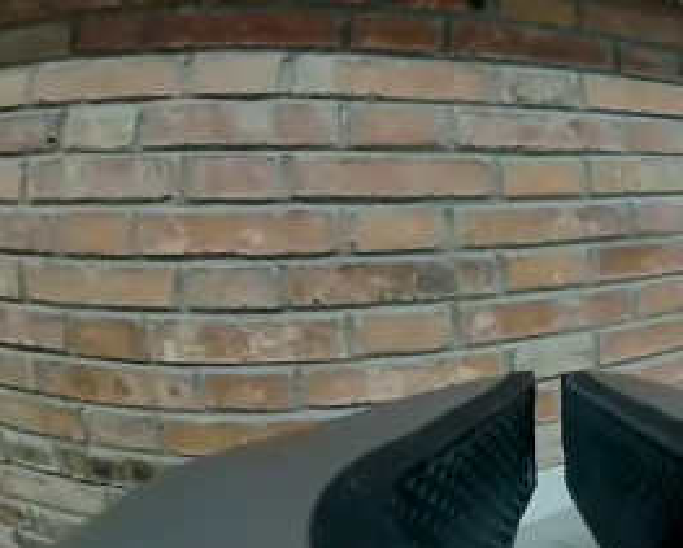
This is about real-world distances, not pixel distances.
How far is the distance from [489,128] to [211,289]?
357mm

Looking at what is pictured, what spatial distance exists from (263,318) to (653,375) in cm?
49.9

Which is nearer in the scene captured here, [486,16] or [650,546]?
[650,546]

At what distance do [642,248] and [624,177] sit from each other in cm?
10.0

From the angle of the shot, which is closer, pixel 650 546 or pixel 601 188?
pixel 650 546

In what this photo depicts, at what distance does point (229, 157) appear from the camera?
1.471ft

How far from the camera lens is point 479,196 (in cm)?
42.1

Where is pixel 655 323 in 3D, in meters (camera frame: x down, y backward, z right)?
(0.089, -0.415, 0.400)

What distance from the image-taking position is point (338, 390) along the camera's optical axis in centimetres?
47.0

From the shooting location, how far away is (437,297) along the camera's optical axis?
0.442 m

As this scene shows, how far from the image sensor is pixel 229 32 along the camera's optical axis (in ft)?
1.411

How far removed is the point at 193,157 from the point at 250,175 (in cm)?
6.9

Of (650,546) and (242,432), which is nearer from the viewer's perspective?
(650,546)

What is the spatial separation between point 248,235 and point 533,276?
1.059ft

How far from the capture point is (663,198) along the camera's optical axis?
15.30 inches

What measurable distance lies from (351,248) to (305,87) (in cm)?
18.4

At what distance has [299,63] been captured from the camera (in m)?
0.425

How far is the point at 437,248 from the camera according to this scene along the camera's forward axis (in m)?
0.435

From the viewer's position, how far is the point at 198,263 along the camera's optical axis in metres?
0.468

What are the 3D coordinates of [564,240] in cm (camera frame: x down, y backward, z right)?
(-3.3, -41.5, 25.8)

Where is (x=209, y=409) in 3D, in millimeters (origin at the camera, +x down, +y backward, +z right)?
(152, -490, -156)
